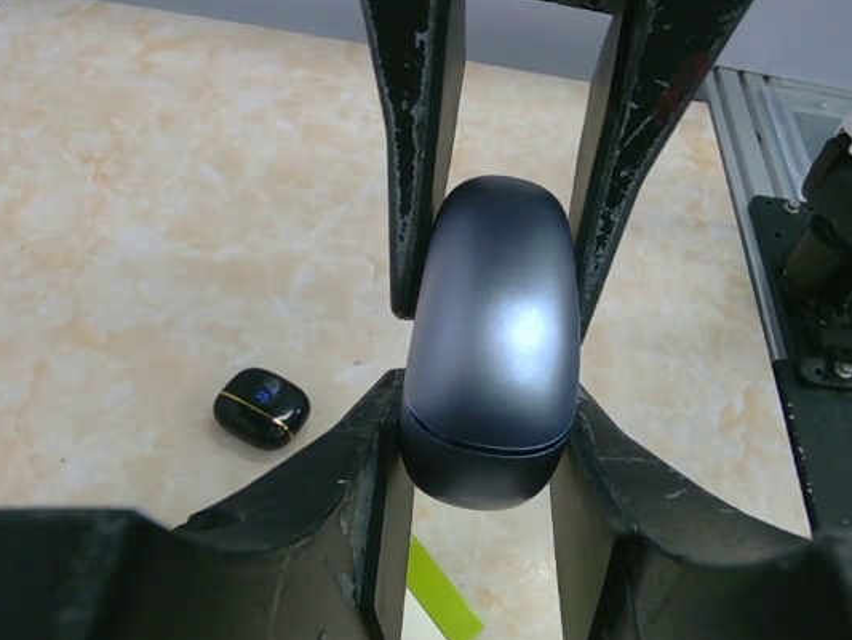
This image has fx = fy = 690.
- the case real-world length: 60 millimetres
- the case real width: 29 millimetres
